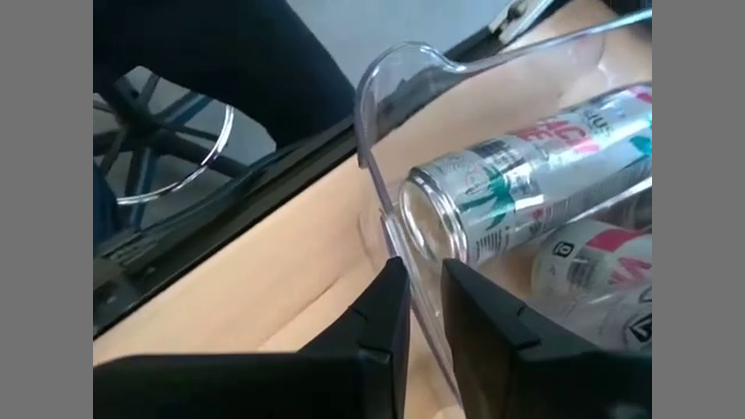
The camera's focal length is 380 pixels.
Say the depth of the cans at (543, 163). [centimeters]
16.8
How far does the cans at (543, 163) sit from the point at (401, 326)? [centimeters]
12.8
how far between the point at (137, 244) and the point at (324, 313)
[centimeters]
8.9
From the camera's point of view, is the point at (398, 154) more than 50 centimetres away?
No
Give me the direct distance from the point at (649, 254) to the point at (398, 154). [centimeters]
12.9
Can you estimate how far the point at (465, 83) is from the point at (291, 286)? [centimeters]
15.6
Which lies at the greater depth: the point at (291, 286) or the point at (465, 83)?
point at (465, 83)
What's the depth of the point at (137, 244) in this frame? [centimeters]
17.5
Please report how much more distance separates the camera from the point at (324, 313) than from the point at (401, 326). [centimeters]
11.1
